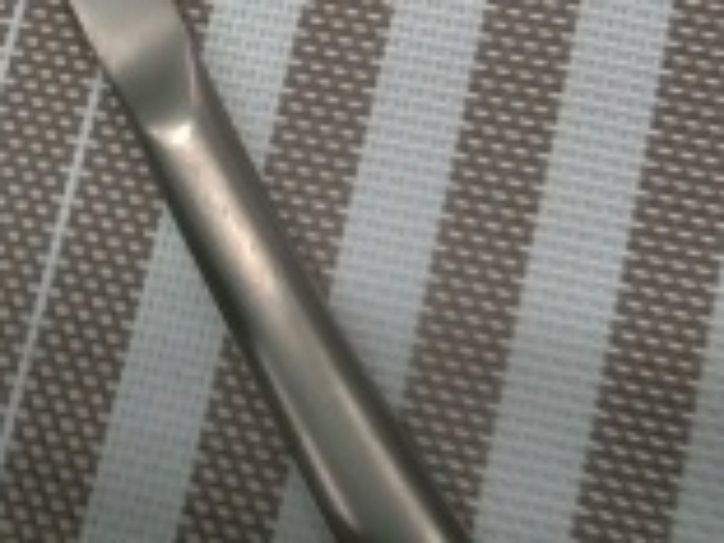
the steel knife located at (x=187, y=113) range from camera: 12.3 cm
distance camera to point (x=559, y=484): 11.9 cm
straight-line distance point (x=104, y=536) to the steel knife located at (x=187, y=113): 5.1 cm
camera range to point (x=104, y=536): 12.2 cm
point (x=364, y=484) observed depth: 11.7 cm
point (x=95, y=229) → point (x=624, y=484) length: 7.0 cm
